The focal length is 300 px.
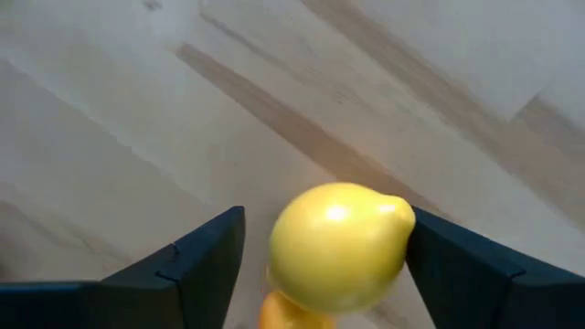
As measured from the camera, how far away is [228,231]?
85 mm

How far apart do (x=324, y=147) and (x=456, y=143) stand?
5.1cm

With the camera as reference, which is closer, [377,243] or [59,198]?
[377,243]

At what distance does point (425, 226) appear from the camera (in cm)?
8.7

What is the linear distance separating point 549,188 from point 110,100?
0.590ft

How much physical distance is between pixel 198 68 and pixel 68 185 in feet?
0.266

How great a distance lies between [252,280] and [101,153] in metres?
0.086

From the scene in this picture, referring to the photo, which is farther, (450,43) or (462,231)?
(450,43)

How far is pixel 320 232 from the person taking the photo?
3.50 inches

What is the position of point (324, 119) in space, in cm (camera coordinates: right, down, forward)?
(1.1, -1.8, 11.6)

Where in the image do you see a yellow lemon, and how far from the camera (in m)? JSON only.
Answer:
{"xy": [336, 242], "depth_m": 0.087}

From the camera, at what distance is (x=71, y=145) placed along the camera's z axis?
126mm

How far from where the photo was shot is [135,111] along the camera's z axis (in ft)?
0.396

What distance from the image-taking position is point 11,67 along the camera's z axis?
0.120m

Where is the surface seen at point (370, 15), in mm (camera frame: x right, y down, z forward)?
(26, -53, 106)

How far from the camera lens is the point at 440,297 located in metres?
0.081

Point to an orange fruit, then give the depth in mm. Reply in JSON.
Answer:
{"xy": [291, 314], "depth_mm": 108}

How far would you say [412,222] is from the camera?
0.303ft

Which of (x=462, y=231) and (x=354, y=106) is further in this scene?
(x=354, y=106)
